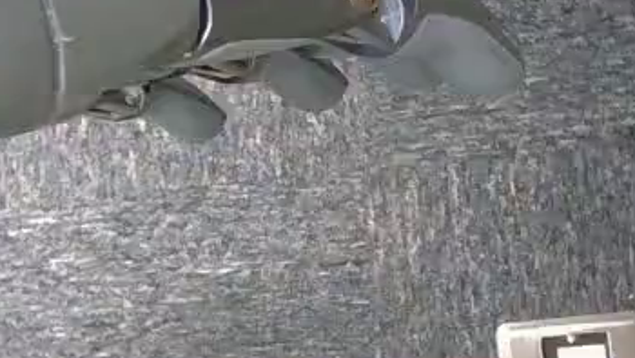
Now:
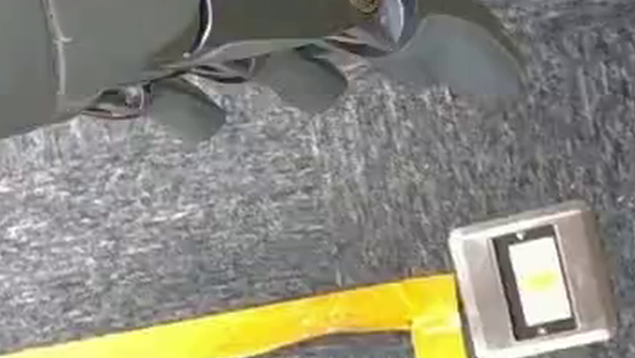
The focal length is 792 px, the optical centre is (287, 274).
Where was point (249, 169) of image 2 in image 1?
[301, 235]
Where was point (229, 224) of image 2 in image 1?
[274, 287]
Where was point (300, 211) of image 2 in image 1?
[347, 283]
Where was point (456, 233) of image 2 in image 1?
[504, 327]
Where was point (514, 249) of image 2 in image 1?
[562, 352]
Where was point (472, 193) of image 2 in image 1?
[526, 289]
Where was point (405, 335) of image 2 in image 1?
out of view
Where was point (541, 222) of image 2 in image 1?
[594, 328]
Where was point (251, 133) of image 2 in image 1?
[307, 199]
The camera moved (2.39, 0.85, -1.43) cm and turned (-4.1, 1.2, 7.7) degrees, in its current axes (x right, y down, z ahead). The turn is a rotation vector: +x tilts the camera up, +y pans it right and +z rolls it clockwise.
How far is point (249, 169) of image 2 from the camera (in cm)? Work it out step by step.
Same point in image 1: (301, 235)
Lens distortion: small
Corrected for the turn = (301, 235) rotated by (4.1, -1.2, -7.7) degrees = (275, 178)
Parallax in x = 275 - 249 = 26 px
Pixels from centre = 275 - 287 = -12 px
Depth = (focal length · move right - pixels from centre · move ahead) / parallax = (792 · 2.39 - (-12) · (-1.43)) / 26 = (1892.88 - 17.16) / 26 = 1875.72 / 26 = 72.1 cm
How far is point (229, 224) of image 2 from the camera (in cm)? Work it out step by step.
Same point in image 1: (274, 287)
Lens distortion: small
Corrected for the turn = (274, 287) rotated by (4.1, -1.2, -7.7) degrees = (255, 233)
Parallax in x = 255 - 229 = 26 px
Pixels from centre = 255 - 287 = -32 px
Depth = (focal length · move right - pixels from centre · move ahead) / parallax = (792 · 2.39 - (-32) · (-1.43)) / 26 = (1892.88 - 45.76) / 26 = 1847.12 / 26 = 71.0 cm
